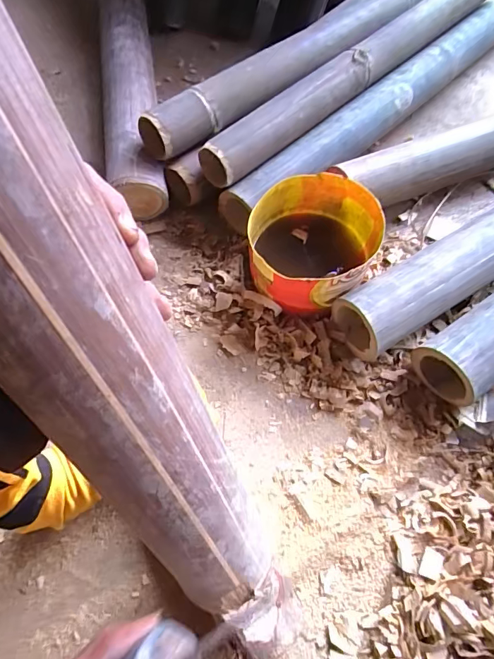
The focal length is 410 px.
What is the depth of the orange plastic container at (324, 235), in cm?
51.4
